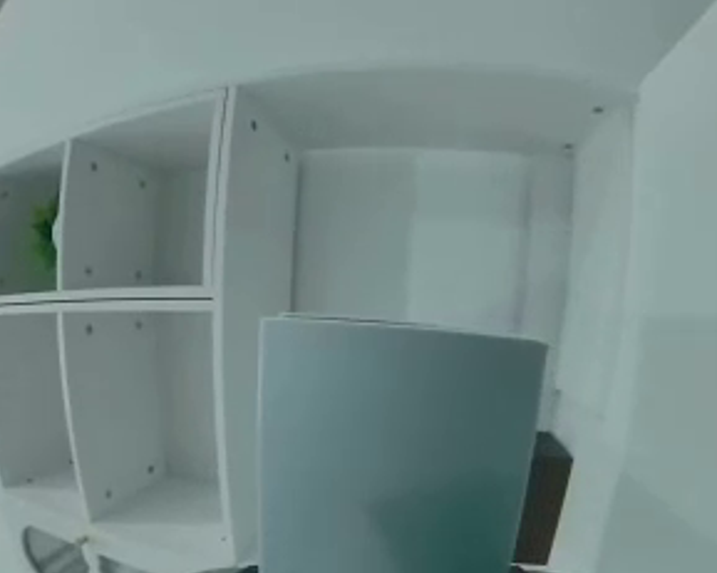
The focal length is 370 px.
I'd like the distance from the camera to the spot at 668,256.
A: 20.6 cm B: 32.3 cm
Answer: B
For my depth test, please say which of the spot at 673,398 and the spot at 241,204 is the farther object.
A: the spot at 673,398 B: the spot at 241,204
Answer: B
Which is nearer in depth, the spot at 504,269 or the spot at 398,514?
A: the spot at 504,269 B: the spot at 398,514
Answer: B
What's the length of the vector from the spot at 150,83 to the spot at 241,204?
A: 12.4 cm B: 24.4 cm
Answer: B
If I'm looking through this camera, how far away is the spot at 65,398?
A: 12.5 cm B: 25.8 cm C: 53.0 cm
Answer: C
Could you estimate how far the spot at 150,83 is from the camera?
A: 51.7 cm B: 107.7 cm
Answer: A
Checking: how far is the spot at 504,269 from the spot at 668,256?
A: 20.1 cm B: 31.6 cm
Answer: B
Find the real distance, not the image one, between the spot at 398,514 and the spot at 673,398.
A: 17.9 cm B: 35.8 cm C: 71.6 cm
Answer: B
